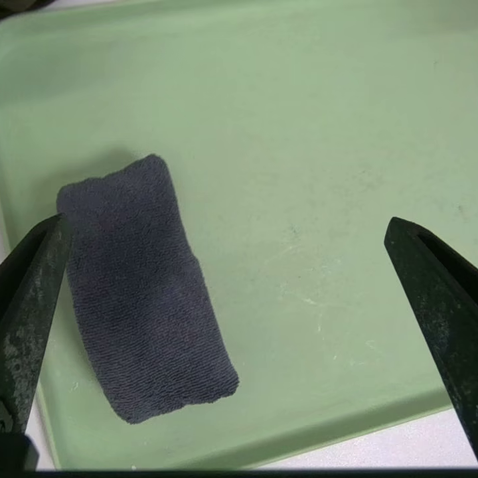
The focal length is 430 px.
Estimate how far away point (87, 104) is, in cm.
24.1
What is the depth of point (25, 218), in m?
0.23
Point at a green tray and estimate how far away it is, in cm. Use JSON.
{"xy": [337, 115], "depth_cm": 26.1}
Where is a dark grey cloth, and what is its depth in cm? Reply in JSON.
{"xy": [143, 307], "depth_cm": 19.8}
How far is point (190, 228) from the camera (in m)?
0.25
